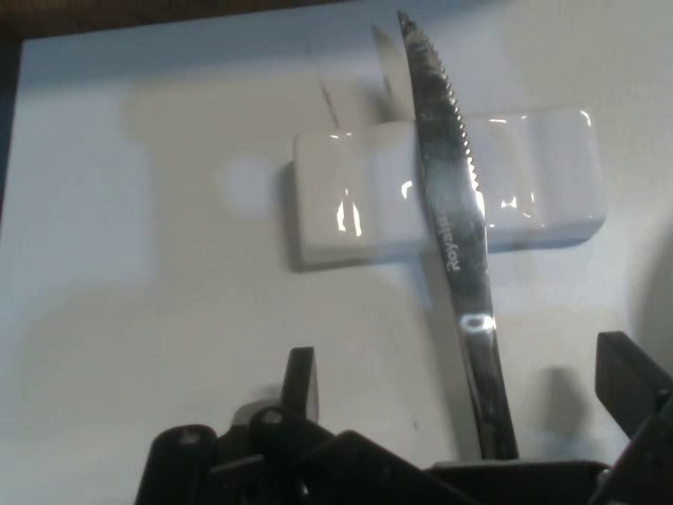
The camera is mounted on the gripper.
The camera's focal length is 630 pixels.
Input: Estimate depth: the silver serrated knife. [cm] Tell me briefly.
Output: 21.0cm from the camera.
